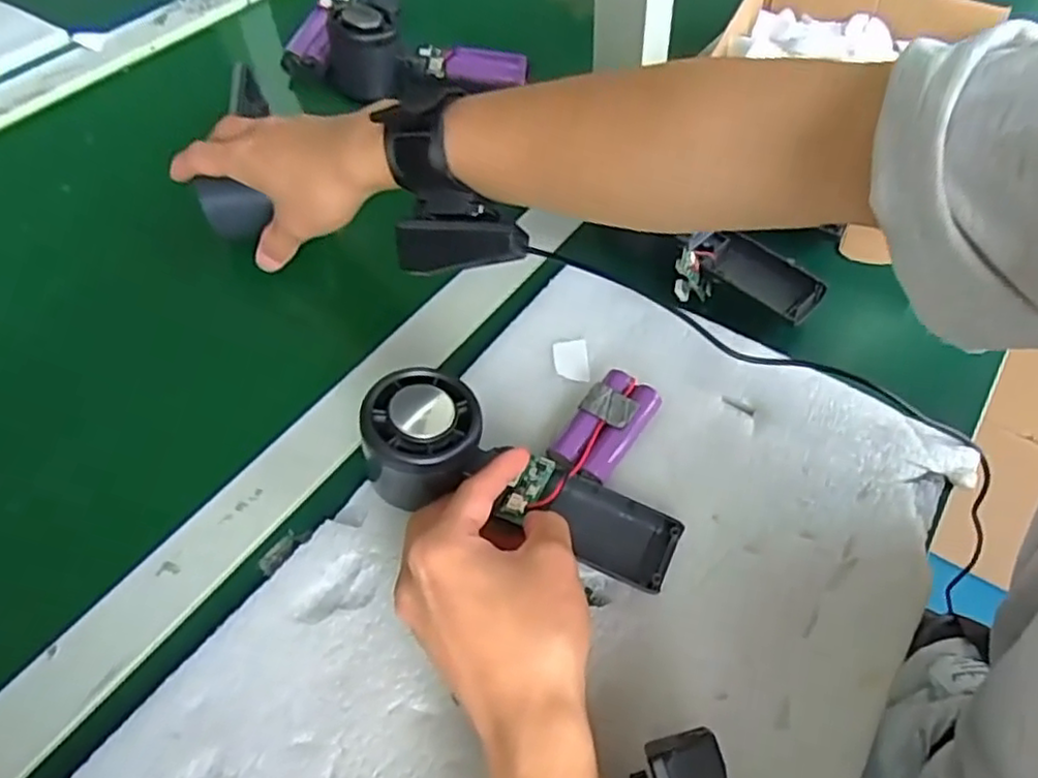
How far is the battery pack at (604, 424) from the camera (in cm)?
38.3
